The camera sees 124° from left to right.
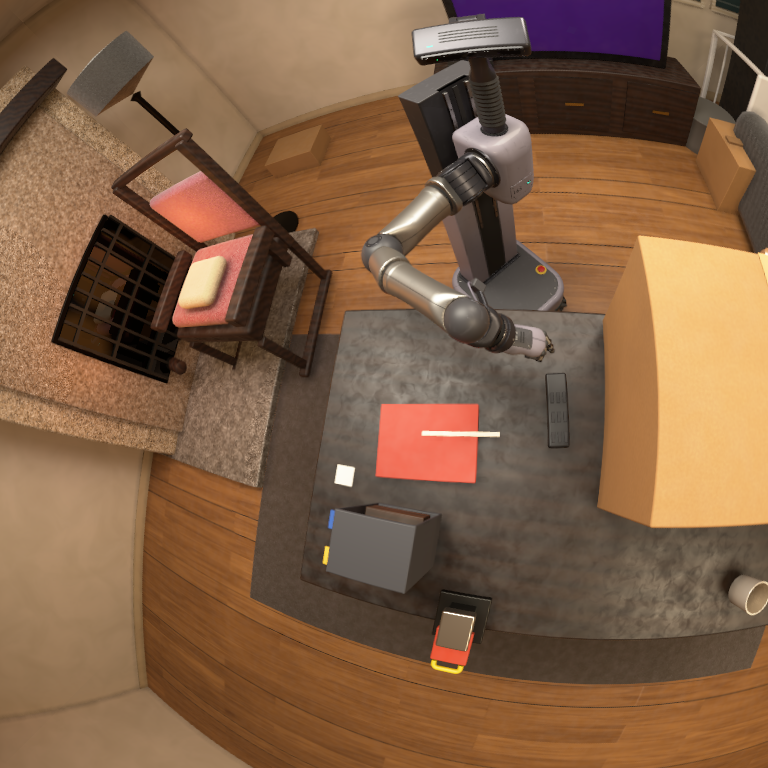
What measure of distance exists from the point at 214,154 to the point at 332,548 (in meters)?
3.485

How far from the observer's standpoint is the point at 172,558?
2050mm

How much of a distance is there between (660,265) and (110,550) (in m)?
3.272

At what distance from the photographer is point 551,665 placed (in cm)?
112.2

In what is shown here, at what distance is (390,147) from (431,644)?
10.363ft

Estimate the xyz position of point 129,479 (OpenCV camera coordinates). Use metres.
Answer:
(-1.951, 0.732, 2.161)

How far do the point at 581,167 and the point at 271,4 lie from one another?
2.674m

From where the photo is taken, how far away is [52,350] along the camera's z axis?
128.8cm

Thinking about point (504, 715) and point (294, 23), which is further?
point (294, 23)

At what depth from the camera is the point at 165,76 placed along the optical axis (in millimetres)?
1800

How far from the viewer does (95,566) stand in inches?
69.73

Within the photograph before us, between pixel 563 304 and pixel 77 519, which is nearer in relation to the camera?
pixel 563 304

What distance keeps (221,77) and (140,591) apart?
4.678 metres

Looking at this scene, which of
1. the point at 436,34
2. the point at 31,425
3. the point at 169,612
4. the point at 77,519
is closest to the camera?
the point at 436,34

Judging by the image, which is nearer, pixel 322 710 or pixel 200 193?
pixel 200 193

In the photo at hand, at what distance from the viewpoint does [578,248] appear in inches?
62.15

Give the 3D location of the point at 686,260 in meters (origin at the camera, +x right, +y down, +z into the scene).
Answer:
(0.477, -0.195, 0.390)

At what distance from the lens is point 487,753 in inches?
41.21

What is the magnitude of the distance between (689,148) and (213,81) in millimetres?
4078

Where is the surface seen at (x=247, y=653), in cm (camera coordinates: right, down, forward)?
(-85.8, 169.4, 165.9)

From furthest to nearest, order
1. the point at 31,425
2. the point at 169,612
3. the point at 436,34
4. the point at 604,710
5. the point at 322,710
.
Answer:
the point at 169,612
the point at 322,710
the point at 31,425
the point at 604,710
the point at 436,34

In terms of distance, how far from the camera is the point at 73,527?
5.446 ft

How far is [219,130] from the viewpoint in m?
2.543
